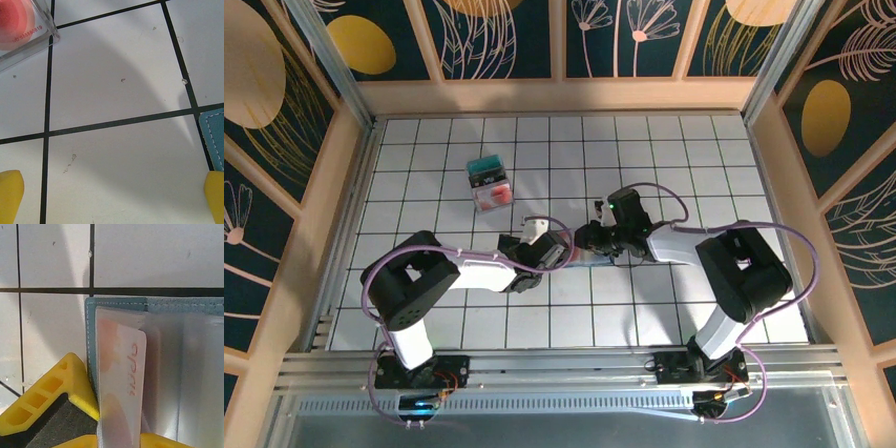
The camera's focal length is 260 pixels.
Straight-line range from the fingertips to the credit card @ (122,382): 2.7 centimetres.
